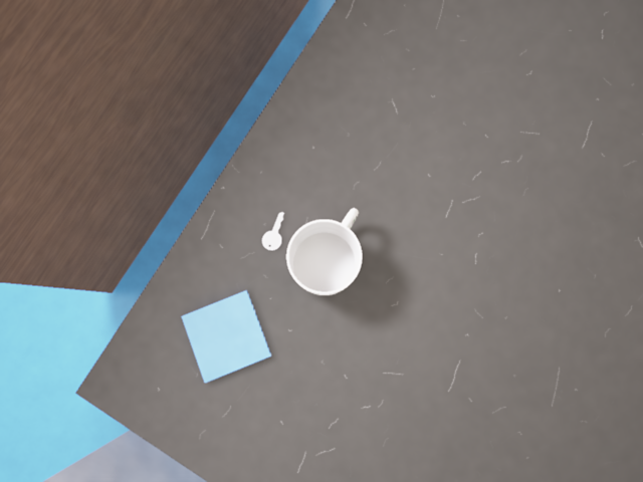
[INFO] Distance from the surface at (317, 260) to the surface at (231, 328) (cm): 14.4
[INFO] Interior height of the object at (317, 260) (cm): 7.3
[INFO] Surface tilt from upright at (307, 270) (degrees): 90
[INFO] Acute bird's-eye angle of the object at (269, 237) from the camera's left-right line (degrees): 86
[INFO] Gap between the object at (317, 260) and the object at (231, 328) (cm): 6.6
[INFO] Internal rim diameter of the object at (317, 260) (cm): 8.5
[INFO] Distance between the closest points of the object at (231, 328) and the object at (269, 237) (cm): 6.2
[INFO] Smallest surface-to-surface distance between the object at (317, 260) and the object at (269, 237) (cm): 2.1
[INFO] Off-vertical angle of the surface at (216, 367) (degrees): 90
